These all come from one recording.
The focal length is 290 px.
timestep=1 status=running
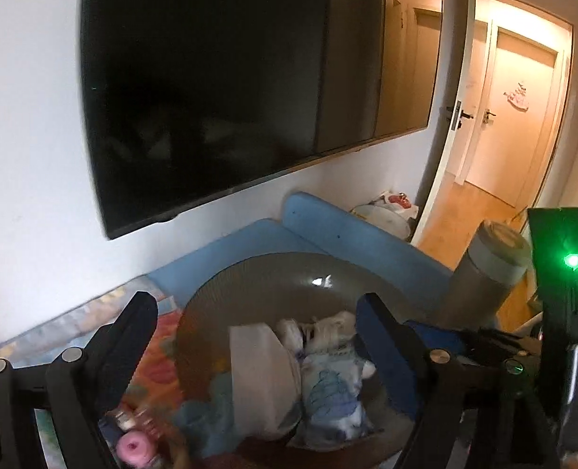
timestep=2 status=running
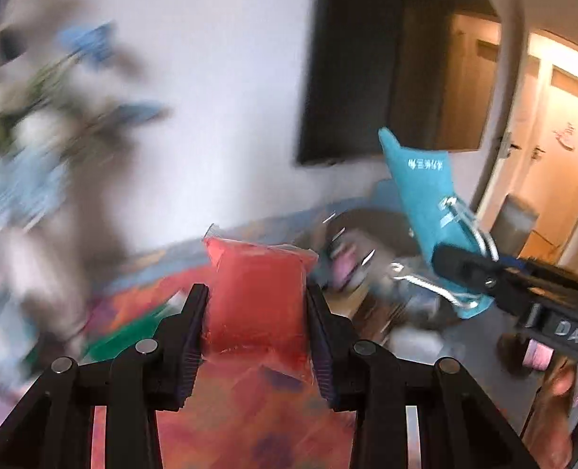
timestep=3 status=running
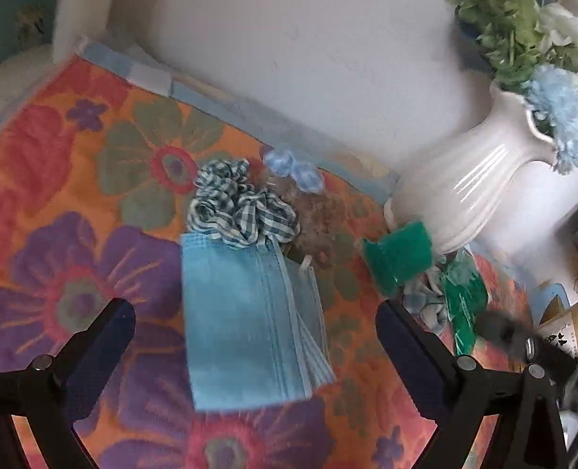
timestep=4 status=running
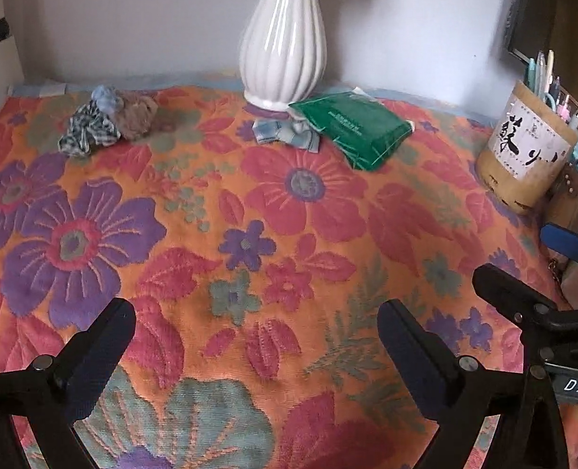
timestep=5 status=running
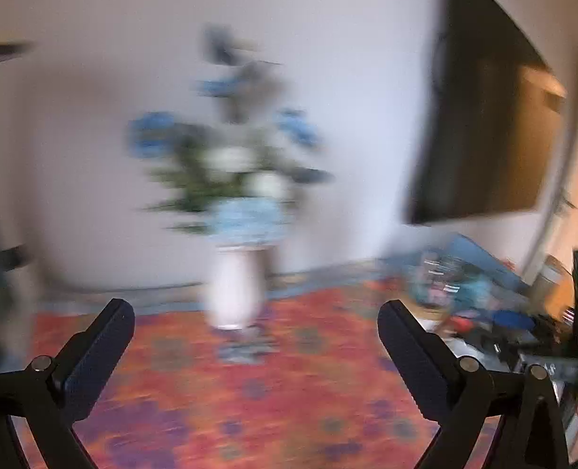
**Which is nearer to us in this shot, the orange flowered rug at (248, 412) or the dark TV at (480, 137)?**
orange flowered rug

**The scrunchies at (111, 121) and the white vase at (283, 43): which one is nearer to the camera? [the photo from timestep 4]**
scrunchies

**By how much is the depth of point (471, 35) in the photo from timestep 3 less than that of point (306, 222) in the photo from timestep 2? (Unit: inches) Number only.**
16.0

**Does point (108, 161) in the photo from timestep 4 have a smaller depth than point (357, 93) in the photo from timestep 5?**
yep

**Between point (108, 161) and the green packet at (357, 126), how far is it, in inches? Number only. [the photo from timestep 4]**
8.5

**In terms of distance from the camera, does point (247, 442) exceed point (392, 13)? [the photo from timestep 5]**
nope

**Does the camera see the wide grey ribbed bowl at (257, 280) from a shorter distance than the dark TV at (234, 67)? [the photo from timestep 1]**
nope

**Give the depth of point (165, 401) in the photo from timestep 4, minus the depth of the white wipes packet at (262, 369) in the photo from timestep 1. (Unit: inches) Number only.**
-4.7

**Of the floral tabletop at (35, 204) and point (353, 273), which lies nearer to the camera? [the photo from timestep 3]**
floral tabletop at (35, 204)

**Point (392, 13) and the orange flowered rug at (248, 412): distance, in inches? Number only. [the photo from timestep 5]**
27.0

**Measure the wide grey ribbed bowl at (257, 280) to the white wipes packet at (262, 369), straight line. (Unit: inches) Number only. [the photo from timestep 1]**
5.7

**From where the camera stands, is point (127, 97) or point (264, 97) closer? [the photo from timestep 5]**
point (127, 97)

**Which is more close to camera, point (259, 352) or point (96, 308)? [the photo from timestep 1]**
point (259, 352)

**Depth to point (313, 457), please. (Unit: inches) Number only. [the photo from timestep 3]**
4.7

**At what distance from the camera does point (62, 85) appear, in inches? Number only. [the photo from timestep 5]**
10.7

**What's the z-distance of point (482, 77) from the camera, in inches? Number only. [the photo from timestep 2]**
27.1

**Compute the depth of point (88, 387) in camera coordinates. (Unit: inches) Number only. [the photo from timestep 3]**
2.4

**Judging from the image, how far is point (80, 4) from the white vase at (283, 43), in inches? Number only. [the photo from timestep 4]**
11.2

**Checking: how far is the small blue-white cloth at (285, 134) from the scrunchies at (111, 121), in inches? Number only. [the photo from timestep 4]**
5.6

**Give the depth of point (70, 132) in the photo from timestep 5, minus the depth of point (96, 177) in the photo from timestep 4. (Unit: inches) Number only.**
5.3

